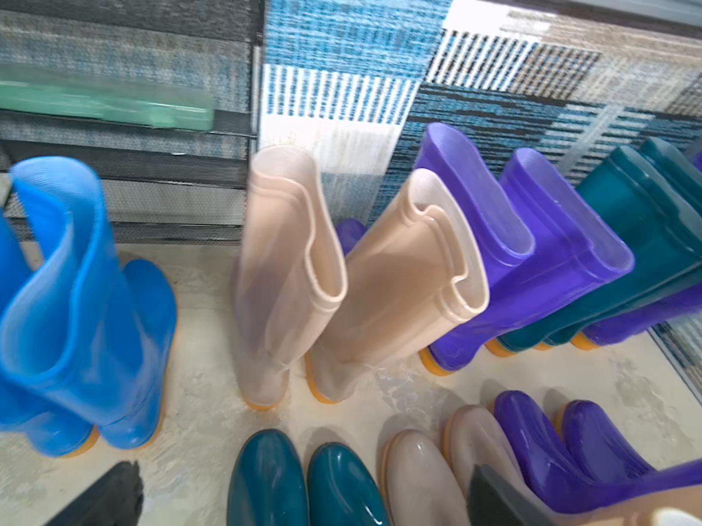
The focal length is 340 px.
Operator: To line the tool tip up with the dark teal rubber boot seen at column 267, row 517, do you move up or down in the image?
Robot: down
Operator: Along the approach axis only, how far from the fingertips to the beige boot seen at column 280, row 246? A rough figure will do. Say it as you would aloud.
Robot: twenty-two centimetres
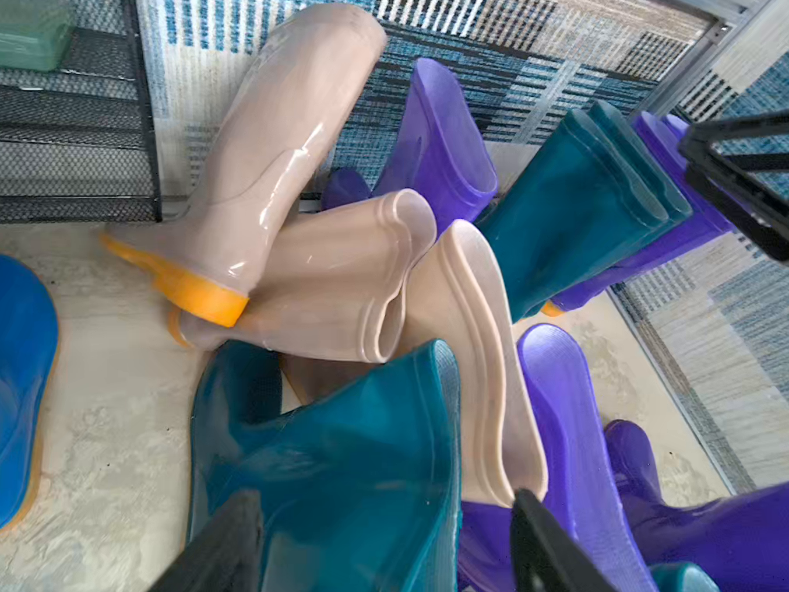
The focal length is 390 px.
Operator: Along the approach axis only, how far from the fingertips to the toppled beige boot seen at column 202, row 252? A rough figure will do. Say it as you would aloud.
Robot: twenty-three centimetres
